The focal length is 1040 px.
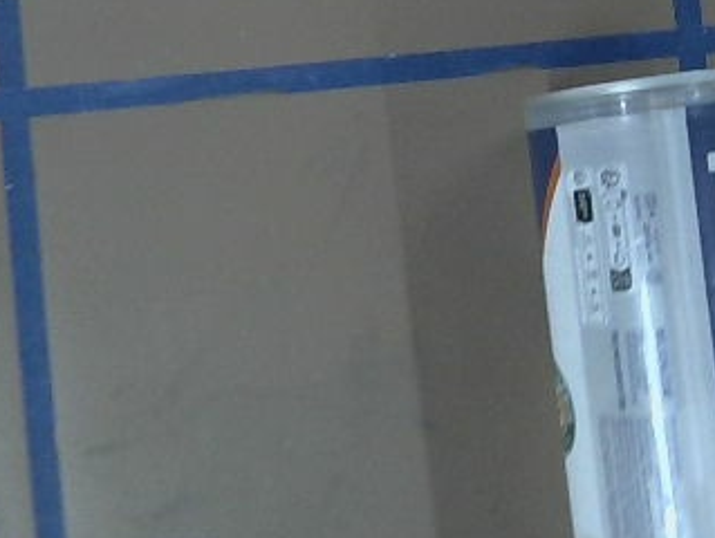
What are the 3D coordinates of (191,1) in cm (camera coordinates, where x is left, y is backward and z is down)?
(5.7, -35.8, -9.2)

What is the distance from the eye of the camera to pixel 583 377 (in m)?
0.314

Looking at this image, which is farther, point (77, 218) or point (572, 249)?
point (77, 218)

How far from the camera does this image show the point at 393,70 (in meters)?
0.360

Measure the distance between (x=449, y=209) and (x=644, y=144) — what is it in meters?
0.088

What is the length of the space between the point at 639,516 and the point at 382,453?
0.097 metres

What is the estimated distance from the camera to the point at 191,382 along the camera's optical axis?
14.43 inches

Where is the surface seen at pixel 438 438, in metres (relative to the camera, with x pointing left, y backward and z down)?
(-0.029, -0.369, 0.059)

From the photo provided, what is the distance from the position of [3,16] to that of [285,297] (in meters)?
0.135

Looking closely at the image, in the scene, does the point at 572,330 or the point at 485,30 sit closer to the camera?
the point at 572,330

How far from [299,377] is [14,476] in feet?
0.331

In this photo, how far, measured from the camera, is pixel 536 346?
1.206ft

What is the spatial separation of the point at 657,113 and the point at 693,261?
0.044 meters

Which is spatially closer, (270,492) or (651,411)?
(651,411)

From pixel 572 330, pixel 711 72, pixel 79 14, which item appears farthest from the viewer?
pixel 79 14

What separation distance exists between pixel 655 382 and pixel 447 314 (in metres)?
0.088

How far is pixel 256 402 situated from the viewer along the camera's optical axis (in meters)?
0.367

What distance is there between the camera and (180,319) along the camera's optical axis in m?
0.365

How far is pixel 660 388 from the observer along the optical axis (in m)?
0.299

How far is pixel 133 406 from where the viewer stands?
14.45 inches

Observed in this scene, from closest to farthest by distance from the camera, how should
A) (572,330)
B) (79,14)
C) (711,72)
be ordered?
(711,72)
(572,330)
(79,14)

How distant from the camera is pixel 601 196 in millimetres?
300

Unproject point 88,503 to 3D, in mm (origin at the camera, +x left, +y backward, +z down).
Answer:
(91, -369, 79)
